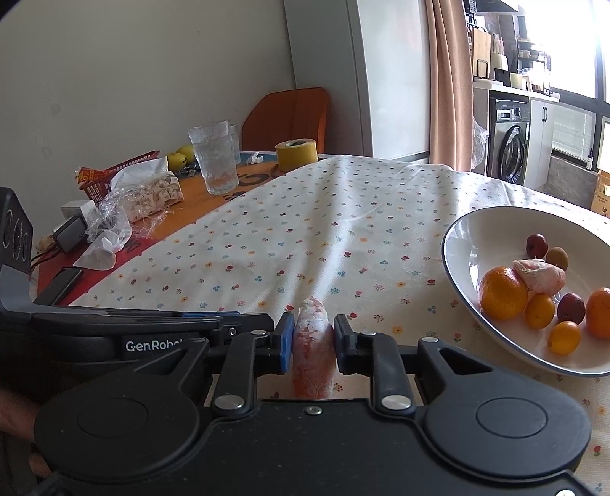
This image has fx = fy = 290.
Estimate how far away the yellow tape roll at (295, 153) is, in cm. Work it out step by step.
Real size ≈ 7.8 cm
Edges: (277, 158), (316, 151)
Size in the image = √((316 - 277)² + (158 - 151)²) = 40 px
Distance = focal length × real size / size in the image = 290 × 7.8 / 40 = 56.5 cm
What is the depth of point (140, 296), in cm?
26.0
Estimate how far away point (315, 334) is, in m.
0.115
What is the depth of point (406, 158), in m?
1.070
